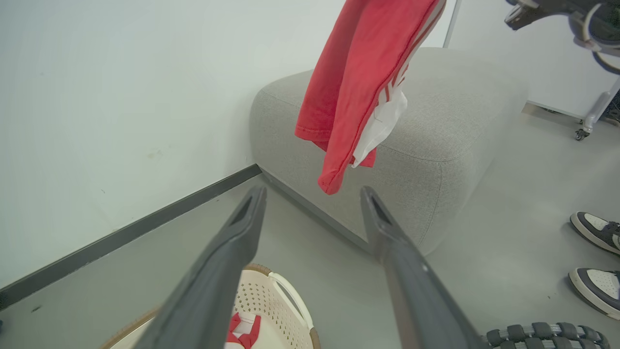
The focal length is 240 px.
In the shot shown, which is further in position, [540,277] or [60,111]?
[540,277]

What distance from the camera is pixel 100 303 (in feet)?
1.505

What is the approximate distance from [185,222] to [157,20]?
478mm

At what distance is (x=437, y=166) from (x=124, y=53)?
1.977 feet

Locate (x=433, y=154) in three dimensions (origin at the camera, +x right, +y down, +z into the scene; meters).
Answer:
(0.205, -0.053, 0.391)

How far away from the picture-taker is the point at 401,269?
71 mm

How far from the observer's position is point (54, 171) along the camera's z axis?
0.414 m

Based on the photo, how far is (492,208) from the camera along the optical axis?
0.753 metres

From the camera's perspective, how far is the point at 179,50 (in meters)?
0.482

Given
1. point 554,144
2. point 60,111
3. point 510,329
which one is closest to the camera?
point 510,329

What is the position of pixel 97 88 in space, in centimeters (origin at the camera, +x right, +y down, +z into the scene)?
(-39.9, -18.1, 41.1)

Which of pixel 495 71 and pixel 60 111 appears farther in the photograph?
pixel 495 71

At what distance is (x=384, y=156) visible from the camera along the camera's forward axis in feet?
1.337

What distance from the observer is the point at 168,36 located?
45.6 centimetres

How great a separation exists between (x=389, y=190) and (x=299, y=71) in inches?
21.04

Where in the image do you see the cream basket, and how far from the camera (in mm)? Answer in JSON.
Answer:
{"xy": [286, 300], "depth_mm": 381}

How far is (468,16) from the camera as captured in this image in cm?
136.9

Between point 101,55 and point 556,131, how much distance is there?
1971 mm
